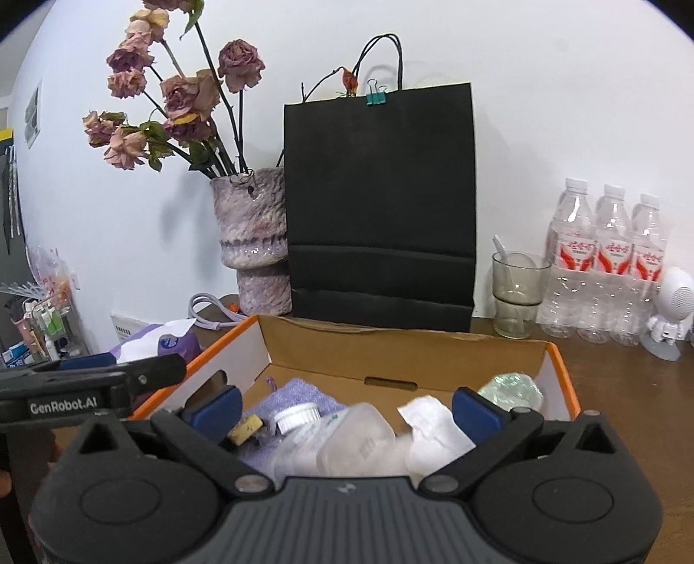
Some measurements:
Less than 50 centimeters between the lens and the surface at x=406, y=408?
Yes.
Say whether the surface at x=544, y=276 is located less than 80 centimeters from the camera that shot this.
Yes.
In this picture, how far from the camera is the surface at x=597, y=406, in cm? Tell me briefly.
27.0 centimeters from the camera.
Depth estimate for the surface at x=364, y=365, please. Measure in cm. Tell me briefly.
35.4 centimeters from the camera.
What's the camera's distance to the surface at x=211, y=66, in cm? Tell me briefly.
About 28.5 centimeters from the camera.
